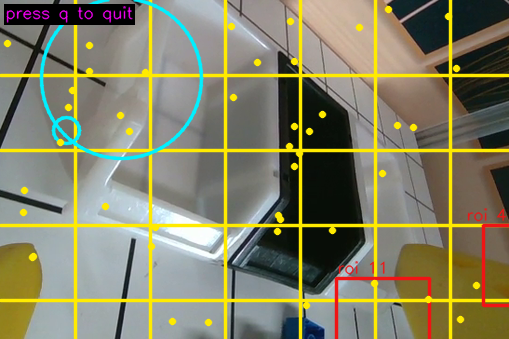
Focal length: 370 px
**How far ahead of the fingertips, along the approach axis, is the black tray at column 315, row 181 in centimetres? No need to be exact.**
24cm.

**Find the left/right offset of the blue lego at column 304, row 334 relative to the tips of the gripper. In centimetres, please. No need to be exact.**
Right by 8cm.

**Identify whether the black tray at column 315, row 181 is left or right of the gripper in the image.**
Right.

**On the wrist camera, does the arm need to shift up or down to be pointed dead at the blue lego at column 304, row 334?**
Down.

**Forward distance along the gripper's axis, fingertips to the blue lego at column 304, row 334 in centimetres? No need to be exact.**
13cm.

